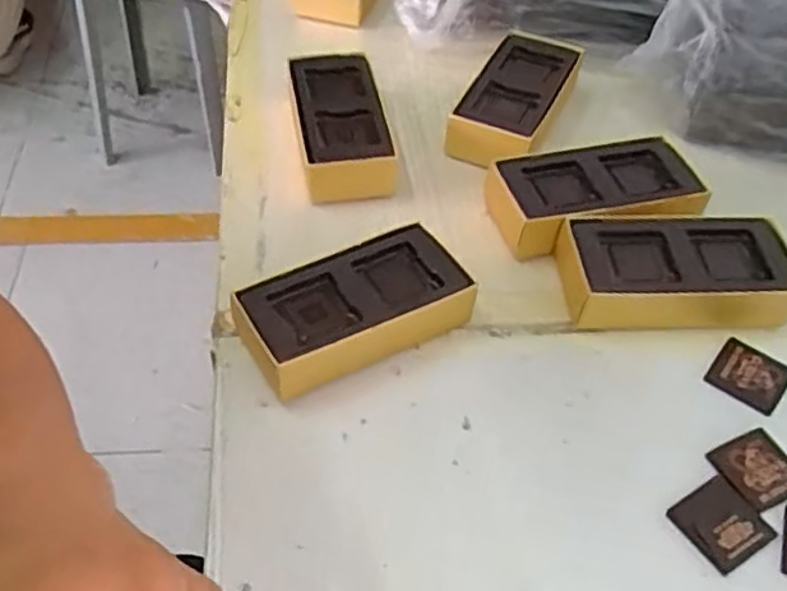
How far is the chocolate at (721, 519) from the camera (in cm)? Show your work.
Edge pixels: (690, 492), (752, 556)
Physical size ≈ 3.9 cm
Apparent size = √((752 − 690)² + (556 − 492)²) = 89 px
Focal length ≈ 760 px
Distance from the camera = focal length × physical size ÷ apparent size = 760 × 3.9 ÷ 89 = 33.3 cm
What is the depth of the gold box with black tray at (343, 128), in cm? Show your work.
Edge pixels: (331, 54), (358, 200)
Physical size ≈ 9.4 cm
Apparent size = √((358 − 331)² + (200 − 54)²) = 148 px
Distance from the camera = focal length × physical size ÷ apparent size = 760 × 9.4 ÷ 148 = 48.3 cm
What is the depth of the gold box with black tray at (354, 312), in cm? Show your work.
Edge pixels: (249, 353), (459, 263)
Physical size ≈ 11.8 cm
Apparent size = √((459 − 249)² + (353 − 263)²) = 228 px
Distance from the camera = focal length × physical size ÷ apparent size = 760 × 11.8 ÷ 228 = 39.3 cm
